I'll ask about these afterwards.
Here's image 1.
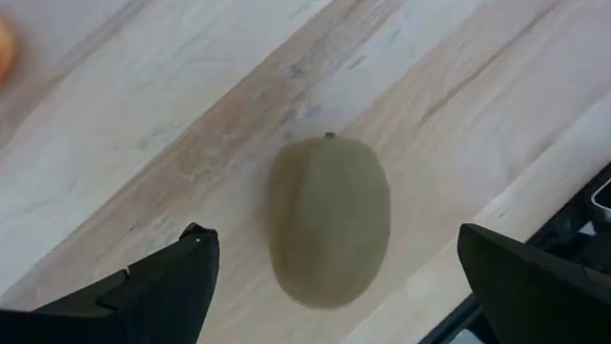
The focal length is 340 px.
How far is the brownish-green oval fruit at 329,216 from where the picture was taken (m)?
about 0.118 m
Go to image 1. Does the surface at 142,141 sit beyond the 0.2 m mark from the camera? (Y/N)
N
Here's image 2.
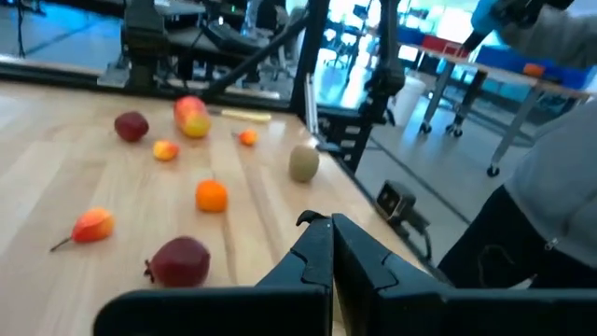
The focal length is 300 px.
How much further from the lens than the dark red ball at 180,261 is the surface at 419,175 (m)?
about 2.633 m
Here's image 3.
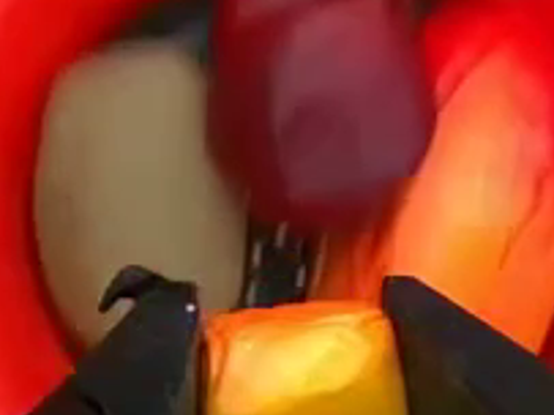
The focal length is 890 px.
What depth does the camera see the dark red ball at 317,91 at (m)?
about 0.168 m
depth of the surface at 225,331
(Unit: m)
about 0.094 m
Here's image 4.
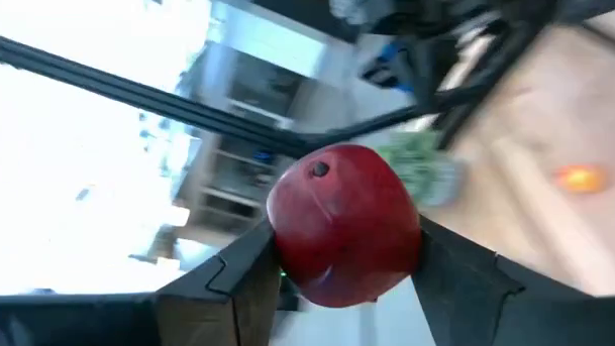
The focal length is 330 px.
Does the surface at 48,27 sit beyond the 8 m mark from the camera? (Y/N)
N
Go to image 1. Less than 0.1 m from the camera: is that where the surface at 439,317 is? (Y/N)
N
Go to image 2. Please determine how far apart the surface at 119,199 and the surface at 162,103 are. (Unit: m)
about 0.355 m
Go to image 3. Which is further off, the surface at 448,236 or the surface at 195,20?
the surface at 195,20
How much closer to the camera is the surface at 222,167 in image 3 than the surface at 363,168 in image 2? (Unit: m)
2.564 m
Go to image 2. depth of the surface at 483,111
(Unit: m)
about 4.182 m
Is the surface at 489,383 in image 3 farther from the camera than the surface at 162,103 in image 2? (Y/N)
N
